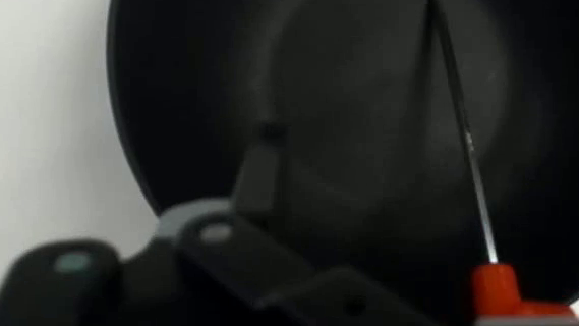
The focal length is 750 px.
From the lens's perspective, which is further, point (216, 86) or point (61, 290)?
point (216, 86)

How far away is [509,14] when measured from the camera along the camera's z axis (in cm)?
26.9

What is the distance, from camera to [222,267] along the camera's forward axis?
104 mm

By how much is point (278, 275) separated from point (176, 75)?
0.160m

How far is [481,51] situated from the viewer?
27.3 cm

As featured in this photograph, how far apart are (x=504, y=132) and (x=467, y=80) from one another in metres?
0.024

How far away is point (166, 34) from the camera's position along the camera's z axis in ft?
0.809

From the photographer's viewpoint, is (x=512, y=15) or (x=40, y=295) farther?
(x=512, y=15)

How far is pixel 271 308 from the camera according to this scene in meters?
0.091

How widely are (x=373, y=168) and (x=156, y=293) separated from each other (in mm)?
172

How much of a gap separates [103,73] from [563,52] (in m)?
0.179

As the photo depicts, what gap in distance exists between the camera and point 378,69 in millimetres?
278

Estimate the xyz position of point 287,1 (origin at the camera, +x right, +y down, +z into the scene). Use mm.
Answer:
(0, -60, 278)

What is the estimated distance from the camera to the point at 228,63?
270 millimetres

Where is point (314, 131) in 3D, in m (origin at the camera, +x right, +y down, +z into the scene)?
(0.010, -0.012, 0.277)

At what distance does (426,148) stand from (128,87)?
10.9 centimetres

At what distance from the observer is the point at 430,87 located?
0.275 m

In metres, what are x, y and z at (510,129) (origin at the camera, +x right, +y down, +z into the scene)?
(0.082, -0.012, 0.269)

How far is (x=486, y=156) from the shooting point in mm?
270

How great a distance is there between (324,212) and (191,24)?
80 mm

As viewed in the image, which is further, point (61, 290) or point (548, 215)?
point (548, 215)
